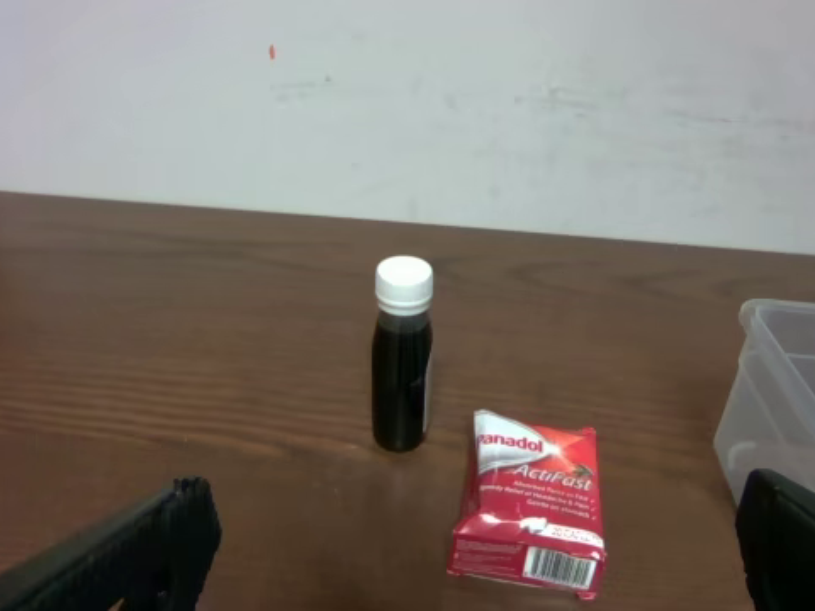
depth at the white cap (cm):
28.1
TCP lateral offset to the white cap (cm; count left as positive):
3.0
